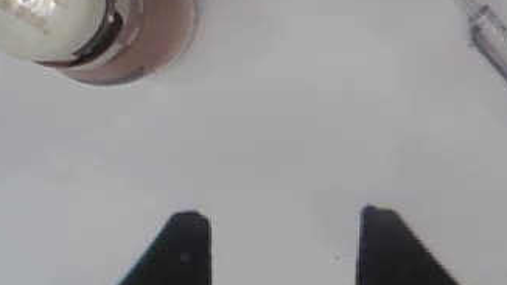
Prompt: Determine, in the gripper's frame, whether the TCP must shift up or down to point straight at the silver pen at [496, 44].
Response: down

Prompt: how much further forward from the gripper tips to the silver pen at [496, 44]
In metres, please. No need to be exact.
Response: 0.23 metres

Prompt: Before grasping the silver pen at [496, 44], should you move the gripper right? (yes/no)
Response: yes

